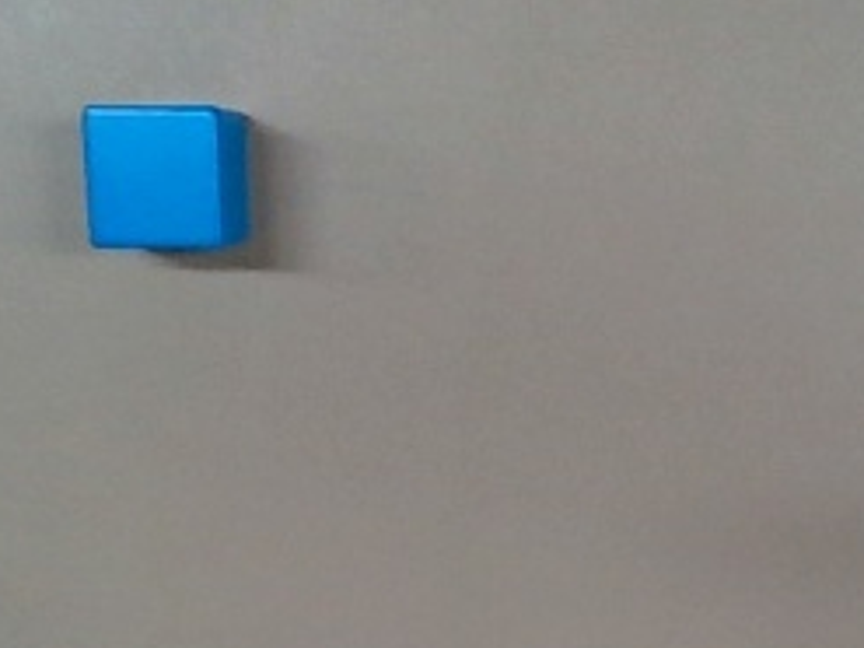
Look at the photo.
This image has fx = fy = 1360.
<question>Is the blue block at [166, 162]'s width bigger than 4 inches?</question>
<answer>no</answer>
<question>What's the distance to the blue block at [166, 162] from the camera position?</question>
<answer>approx. 18.8 inches</answer>
